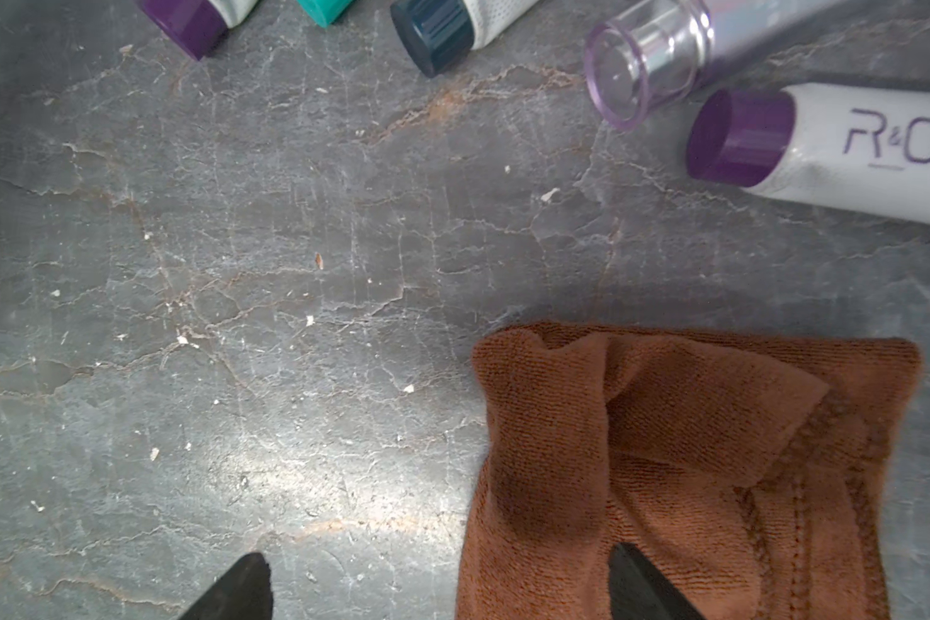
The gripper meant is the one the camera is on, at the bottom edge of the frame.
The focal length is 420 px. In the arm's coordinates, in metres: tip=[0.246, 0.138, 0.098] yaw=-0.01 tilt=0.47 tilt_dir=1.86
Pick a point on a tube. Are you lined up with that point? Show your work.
Tube: at (895, 157)
Spot straight below the gripper: (467, 473)
Offset right in the picture ≈ 0.133 m
Offset up in the picture ≈ 0.107 m
Picture right, in the arm's axes = (cos(yaw), sin(yaw)) = (cos(-0.01), sin(-0.01)) = (1.000, -0.010)
Picture up, in the arm's axes = (-sin(yaw), cos(yaw)) = (0.010, 1.000)
Move = offset right × picture right + offset up × picture up = 0.133 × (1.000, -0.010) + 0.107 × (0.010, 1.000) = (0.134, 0.106) m
New position = tip + move = (0.246, 0.138) + (0.134, 0.106) = (0.380, 0.244) m
Length of the move = √(0.134² + 0.106²) = 0.171 m
Lined up (within 0.02 m)? 0.171 ≥ 0.02, so no
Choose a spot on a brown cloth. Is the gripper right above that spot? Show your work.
Brown cloth: at (702, 445)
Spot straight below the gripper: (467, 473)
Offset right in the picture ≈ 0.074 m
Offset up in the picture ≈ 0.024 m
Picture right, in the arm's axes = (cos(yaw), sin(yaw)) = (cos(-0.01), sin(-0.01)) = (1.000, -0.010)
Picture up, in the arm's axes = (-sin(yaw), cos(yaw)) = (0.010, 1.000)
Move = offset right × picture right + offset up × picture up = 0.074 × (1.000, -0.010) + 0.024 × (0.010, 1.000) = (0.074, 0.023) m
New position = tip + move = (0.246, 0.138) + (0.074, 0.023) = (0.320, 0.161) m
Length of the move = √(0.074² + 0.023²) = 0.077 m
Lined up (within 0.02 m)? 0.077 ≥ 0.02, so no
